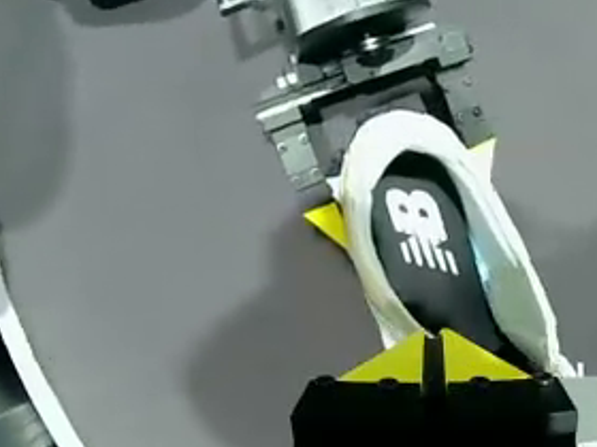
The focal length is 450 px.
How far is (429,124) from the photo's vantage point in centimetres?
19.2

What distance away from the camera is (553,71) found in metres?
0.28

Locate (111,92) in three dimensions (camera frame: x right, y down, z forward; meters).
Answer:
(-0.158, -0.098, 0.338)

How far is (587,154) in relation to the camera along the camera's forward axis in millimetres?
278

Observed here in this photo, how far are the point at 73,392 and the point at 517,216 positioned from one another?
397mm

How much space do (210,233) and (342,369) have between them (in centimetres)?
13.2

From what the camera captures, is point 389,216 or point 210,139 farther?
point 210,139

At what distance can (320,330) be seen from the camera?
0.31 m

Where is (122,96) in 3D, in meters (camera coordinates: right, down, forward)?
(-0.147, -0.094, 0.336)

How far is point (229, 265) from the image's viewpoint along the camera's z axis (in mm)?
321

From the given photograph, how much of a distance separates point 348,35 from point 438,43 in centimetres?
7.0

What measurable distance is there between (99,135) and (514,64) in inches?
12.94

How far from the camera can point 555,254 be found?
28.3 centimetres

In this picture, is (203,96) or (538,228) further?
(203,96)

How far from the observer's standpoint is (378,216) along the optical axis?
266mm

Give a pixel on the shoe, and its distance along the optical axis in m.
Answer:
(433, 245), 0.261 m

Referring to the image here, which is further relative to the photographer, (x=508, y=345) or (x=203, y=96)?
(x=203, y=96)

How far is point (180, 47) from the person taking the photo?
328mm
